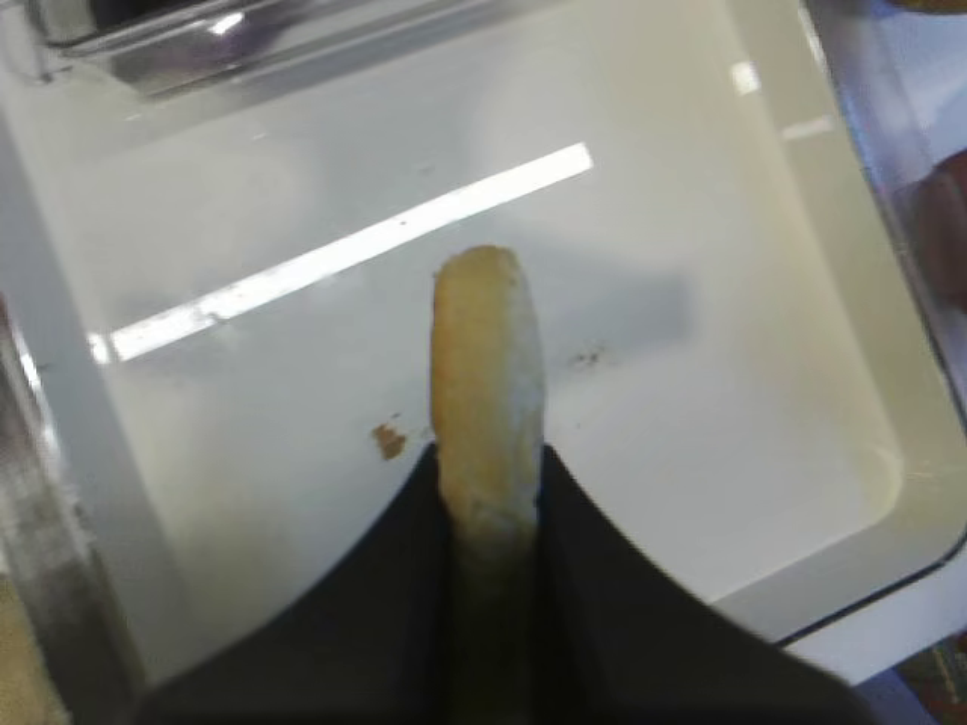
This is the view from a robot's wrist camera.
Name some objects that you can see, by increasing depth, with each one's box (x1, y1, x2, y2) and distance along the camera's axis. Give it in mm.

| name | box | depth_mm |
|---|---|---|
| clear plastic container | [26, 0, 493, 95] | 217 |
| white plastic tray | [0, 0, 967, 678] | 237 |
| clear plastic container | [807, 0, 967, 400] | 261 |

